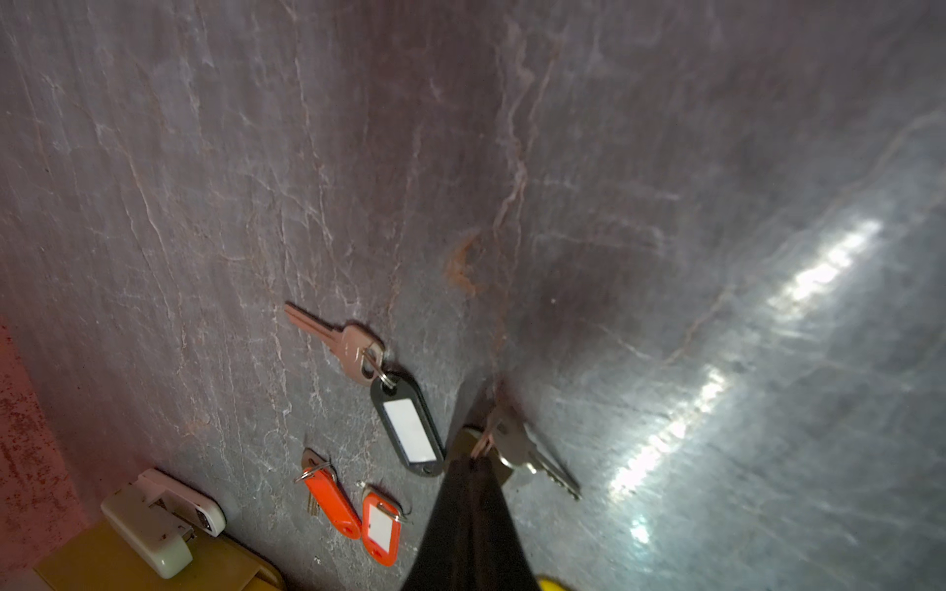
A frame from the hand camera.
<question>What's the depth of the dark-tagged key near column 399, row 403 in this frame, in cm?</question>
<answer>13.2</answer>
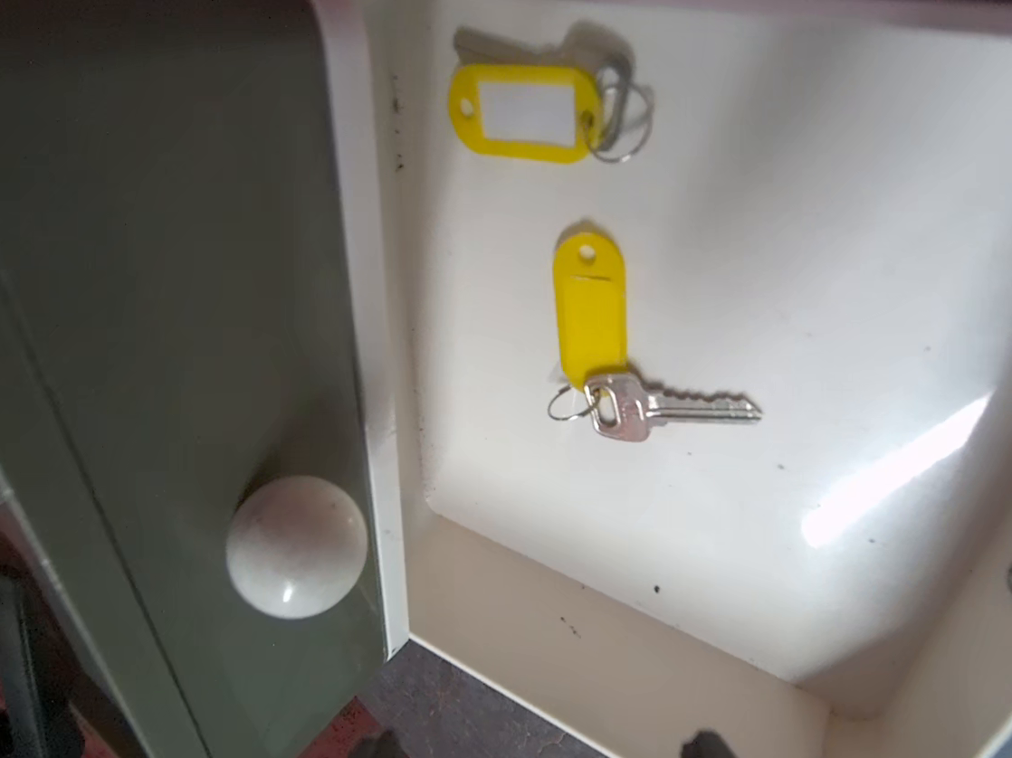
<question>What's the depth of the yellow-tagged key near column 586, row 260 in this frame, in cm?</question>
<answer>17.8</answer>
